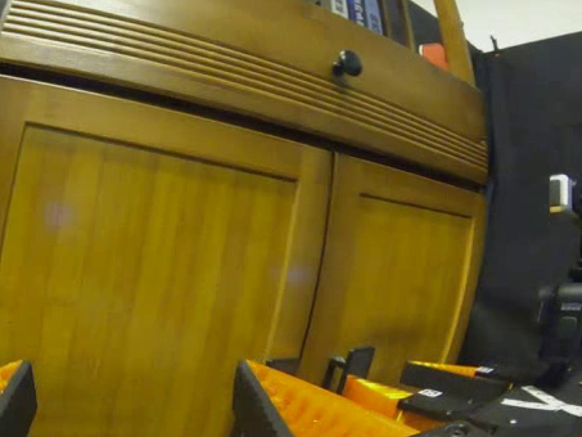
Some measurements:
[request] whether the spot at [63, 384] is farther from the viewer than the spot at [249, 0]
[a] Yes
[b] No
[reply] b
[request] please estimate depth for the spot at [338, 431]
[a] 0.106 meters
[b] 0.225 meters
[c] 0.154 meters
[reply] a
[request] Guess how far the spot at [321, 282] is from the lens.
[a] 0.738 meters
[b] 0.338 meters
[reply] b
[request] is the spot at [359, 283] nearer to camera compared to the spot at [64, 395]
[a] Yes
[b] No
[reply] b
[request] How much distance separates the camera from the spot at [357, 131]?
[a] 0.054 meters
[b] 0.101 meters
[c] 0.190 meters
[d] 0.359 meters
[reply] d
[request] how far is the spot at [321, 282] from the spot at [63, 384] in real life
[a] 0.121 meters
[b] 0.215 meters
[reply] b
